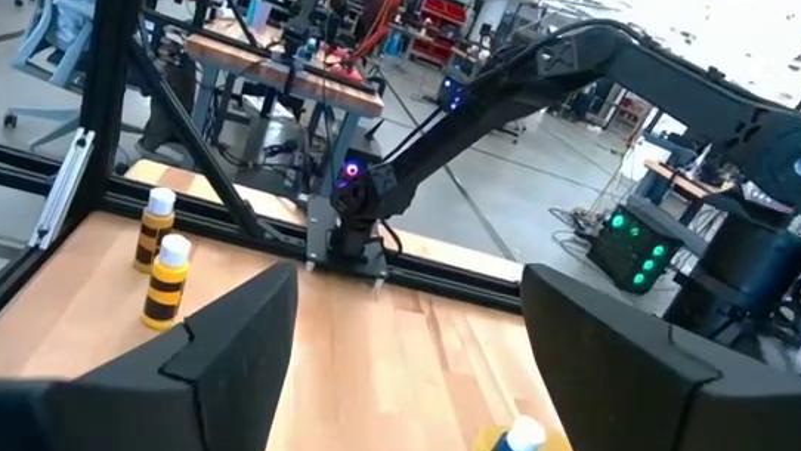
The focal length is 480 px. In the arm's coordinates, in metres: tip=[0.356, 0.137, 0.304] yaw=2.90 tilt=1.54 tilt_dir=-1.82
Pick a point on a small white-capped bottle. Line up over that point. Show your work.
Small white-capped bottle: pixel (520, 447)
Spot straight below the gripper: below the picture
Gap right in the picture ≈ 0.203 m
Gap up in the picture ≈ 0.205 m
Picture right, in the arm's axes = (cos(yaw), sin(yaw)) = (cos(2.90), sin(2.90)) = (-0.971, 0.239)
Picture up, in the arm's axes = (-sin(yaw), cos(yaw)) = (-0.239, -0.971)
Move = gap right × picture right + gap up × picture up = 0.203 × (-0.971, 0.239) + 0.205 × (-0.239, -0.971) = (-0.246, -0.151) m
Goal = tip + move = (0.356, 0.137) + (-0.246, -0.151) = (0.110, -0.014) m
Length of the move = √((-0.246)² + (-0.151)²) = 0.289 m
Lined up before the move (within 0.02 m)? 0.289 ≥ 0.02, so no
